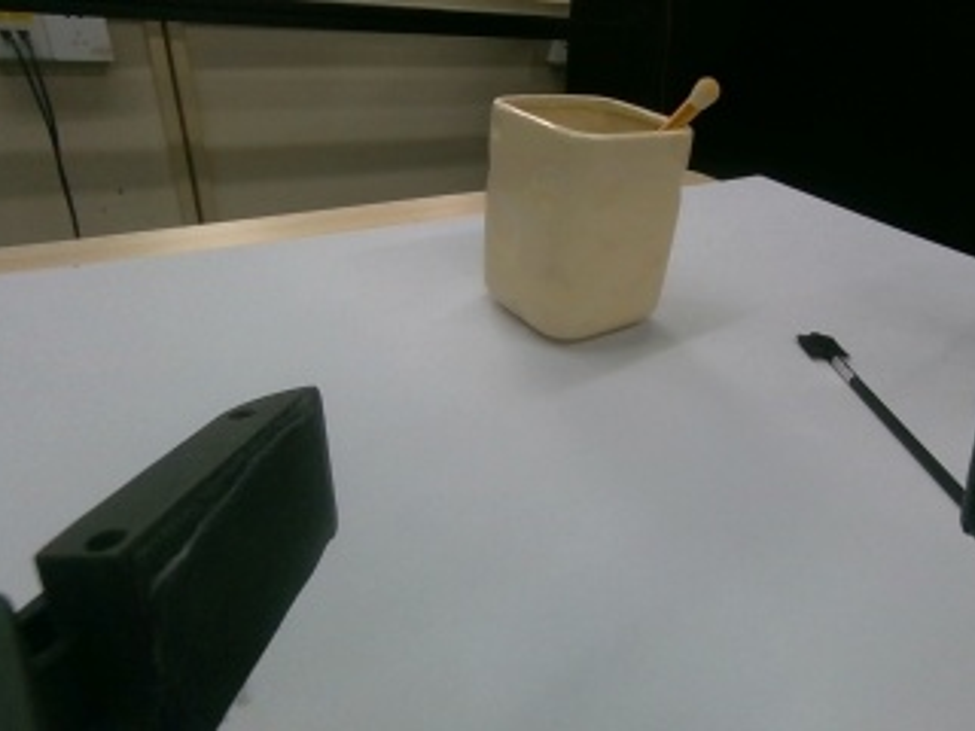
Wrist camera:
1. Is the breadth of the cream square cup smaller than 20 cm? Yes or no?
Yes.
2. How far is it from the small wooden stick at (705, 92) over to the cream square cup at (583, 159)? Reply in plain English.
The direct distance between the small wooden stick at (705, 92) and the cream square cup at (583, 159) works out to 7.6 cm.
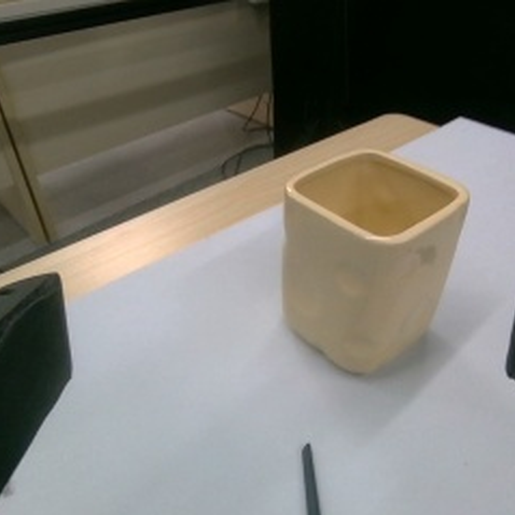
3. Is the breadth of the beige square cup smaller than 8 cm? Yes or no?
No.
